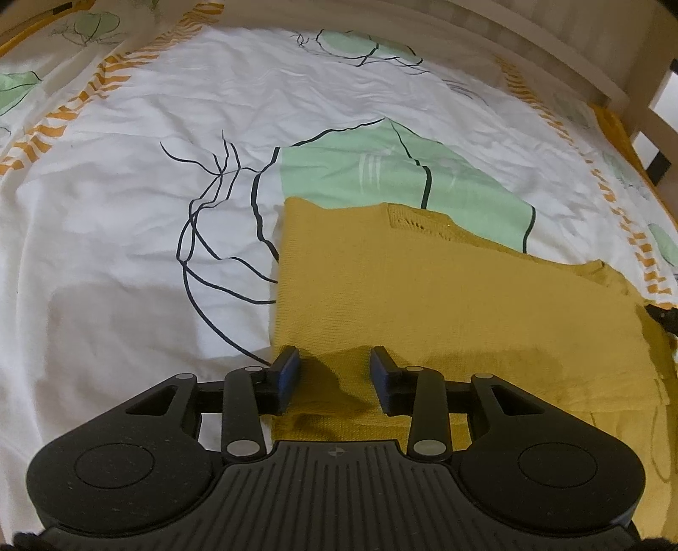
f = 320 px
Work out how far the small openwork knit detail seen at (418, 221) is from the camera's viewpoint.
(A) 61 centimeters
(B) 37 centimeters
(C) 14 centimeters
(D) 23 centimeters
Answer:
D
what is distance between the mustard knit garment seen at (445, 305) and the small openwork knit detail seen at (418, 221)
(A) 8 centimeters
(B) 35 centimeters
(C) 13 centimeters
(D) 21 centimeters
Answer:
A
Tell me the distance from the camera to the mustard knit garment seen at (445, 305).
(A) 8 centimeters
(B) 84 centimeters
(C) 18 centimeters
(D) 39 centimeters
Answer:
C
